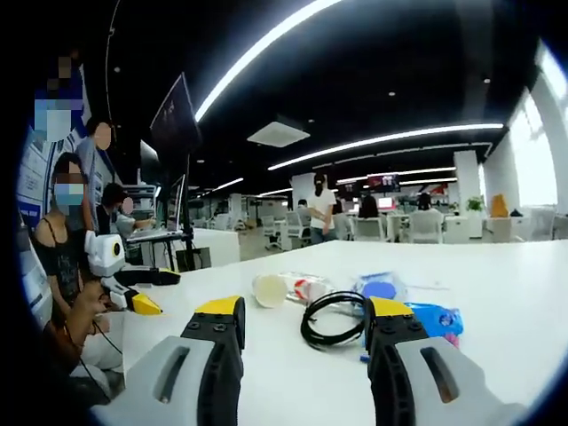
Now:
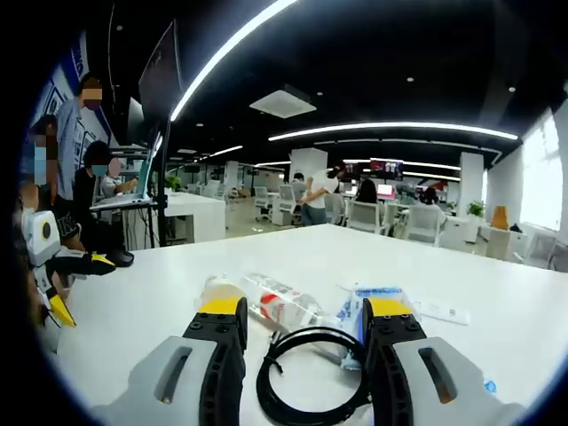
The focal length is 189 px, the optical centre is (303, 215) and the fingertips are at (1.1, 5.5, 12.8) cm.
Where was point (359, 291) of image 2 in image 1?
[364, 277]
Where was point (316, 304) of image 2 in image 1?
[332, 282]
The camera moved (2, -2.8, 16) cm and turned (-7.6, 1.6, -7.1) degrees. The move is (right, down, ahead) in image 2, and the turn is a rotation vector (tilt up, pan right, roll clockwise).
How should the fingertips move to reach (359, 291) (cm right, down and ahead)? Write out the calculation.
In image 1: (364, 277)
Lens distortion: small
Corrected for the turn = (364, 277) rotated by (7.6, -1.6, 7.1) degrees = (350, 256)
Parallax in y = 256 - 291 = -35 px
Pixels from centre = 256 - 215 = 41 px
Depth = (focal length × move down - pixels from centre × move ahead) / parallax = (189 × (-2.8) - 41 × 16) / (-35) = (-529.2 - 656) / (-35) = -1185.2 / (-35) = 33.9 cm
Right of the camera ≈ 11.2 cm
Down from the camera ≈ 15.0 cm
Offset = (right, down, depth) - fingertips = (11.2, 15.0, 33.9) - (1.1, 5.5, 12.8) = (10.1, 9.5, 21.1) cm
Between the fingers? no
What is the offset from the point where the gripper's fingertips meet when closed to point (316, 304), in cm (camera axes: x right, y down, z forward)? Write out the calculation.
In image 1: (332, 282)
Lens distortion: small
Corrected for the turn = (332, 282) rotated by (7.6, -1.6, 7.1) degrees = (319, 257)
Parallax in y = 257 - 304 = -47 px
Pixels from centre = 257 - 215 = 42 px
Depth = (focal length × move down - pixels from centre × move ahead) / parallax = (189 × (-2.8) - 42 × 16) / (-47) = (-529.2 - 672) / (-47) = -1201.2 / (-47) = 25.6 cm
Right of the camera ≈ 1.9 cm
Down from the camera ≈ 13.2 cm
Offset = (right, down, depth) - fingertips = (1.9, 13.2, 25.6) - (1.1, 5.5, 12.8) = (0.8, 7.7, 12.8) cm
Between the fingers? no
